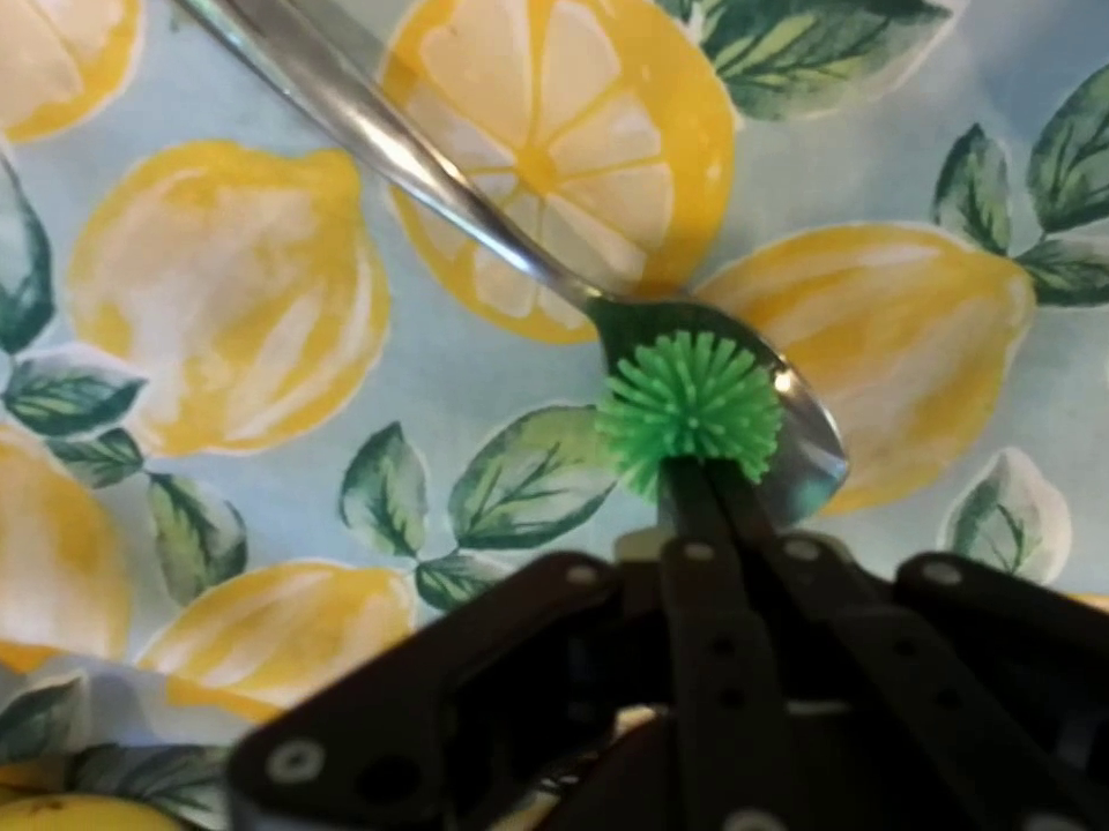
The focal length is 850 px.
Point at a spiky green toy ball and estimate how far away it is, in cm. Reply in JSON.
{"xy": [691, 405], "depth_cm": 16.9}
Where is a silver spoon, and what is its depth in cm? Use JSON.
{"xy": [804, 474], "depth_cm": 18.3}
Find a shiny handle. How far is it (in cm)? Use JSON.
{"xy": [275, 47], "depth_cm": 17.0}
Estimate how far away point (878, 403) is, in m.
0.203
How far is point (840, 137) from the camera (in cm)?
17.9
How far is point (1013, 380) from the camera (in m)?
0.190
